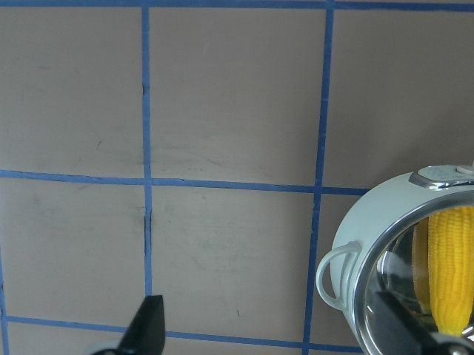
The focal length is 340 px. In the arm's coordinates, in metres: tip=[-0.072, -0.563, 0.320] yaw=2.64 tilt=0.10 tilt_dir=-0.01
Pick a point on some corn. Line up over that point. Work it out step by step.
Corn: at (449, 225)
Spot straight below the gripper: (267, 185)
Offset right in the picture ~ 0.200 m
Offset up in the picture ~ -0.030 m
Picture right, in the arm's axes = (cos(yaw), sin(yaw)) = (cos(2.64), sin(2.64)) = (-0.877, 0.481)
Picture up, in the arm's axes = (-sin(yaw), cos(yaw)) = (-0.481, -0.877)
Move = offset right * picture right + offset up * picture up = 0.200 * (-0.877, 0.481) + (-0.030) * (-0.481, -0.877) = (-0.161, 0.123) m
Target = tip + move = (-0.072, -0.563) + (-0.161, 0.123) = (-0.233, -0.440) m
Distance to move = sqrt((-0.161)**2 + 0.123**2) = 0.203 m
Lined up before the move (within 0.02 m)? 0.203 >= 0.02, so no
